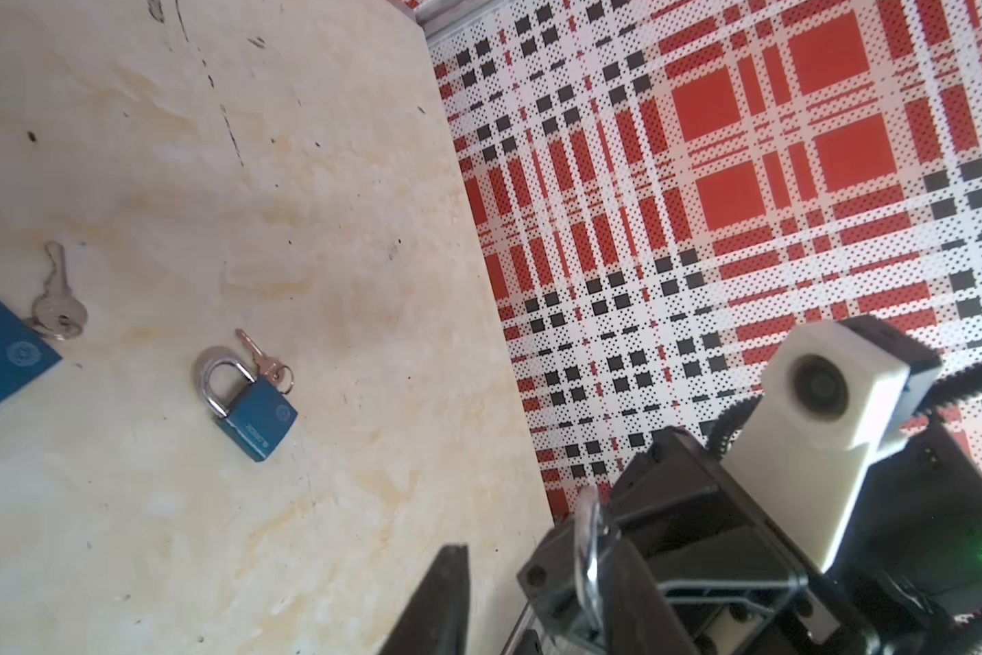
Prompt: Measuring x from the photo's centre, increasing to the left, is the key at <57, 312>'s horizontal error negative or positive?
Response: positive

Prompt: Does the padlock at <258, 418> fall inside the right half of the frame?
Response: no

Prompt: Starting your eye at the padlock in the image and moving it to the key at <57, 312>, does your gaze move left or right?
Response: left

